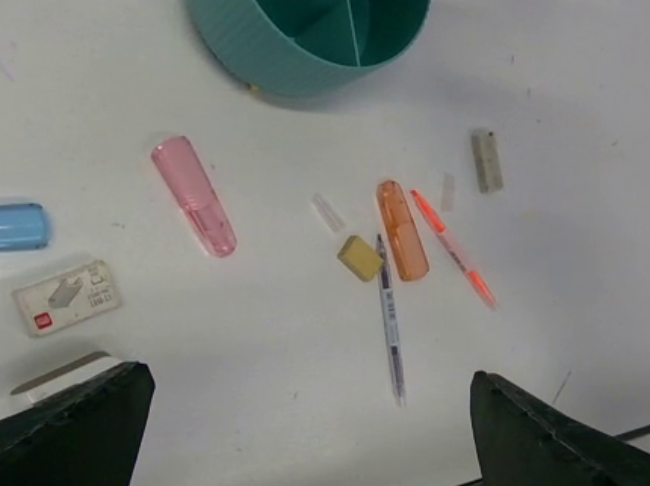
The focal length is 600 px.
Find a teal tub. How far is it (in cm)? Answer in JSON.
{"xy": [303, 59], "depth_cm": 35.1}
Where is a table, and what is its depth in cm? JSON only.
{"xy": [227, 400], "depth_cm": 42.6}
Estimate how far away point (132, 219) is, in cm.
38.6
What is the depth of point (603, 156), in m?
0.650
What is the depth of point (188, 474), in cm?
41.2
